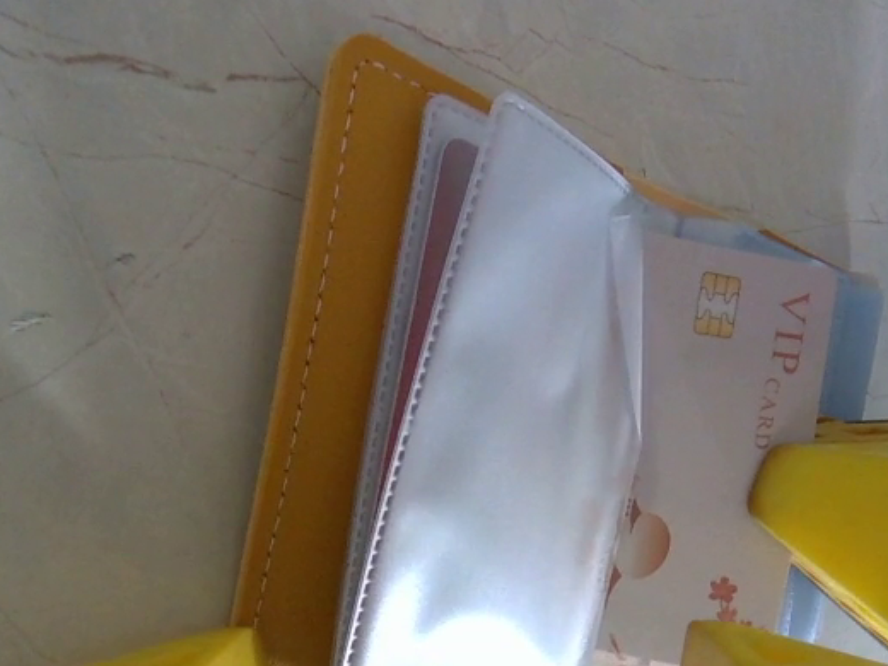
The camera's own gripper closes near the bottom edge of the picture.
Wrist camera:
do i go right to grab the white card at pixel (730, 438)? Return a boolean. True
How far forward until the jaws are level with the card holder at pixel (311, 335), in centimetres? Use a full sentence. The card holder at pixel (311, 335) lies ahead of the gripper tips, along the gripper axis, by 1.8 cm.
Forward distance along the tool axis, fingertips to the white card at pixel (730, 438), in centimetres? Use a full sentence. The approach-axis offset between the TCP and the white card at pixel (730, 438) is 4.8 cm.
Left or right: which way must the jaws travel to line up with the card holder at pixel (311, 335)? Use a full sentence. In the photo, the card holder at pixel (311, 335) is found to the left of the gripper.
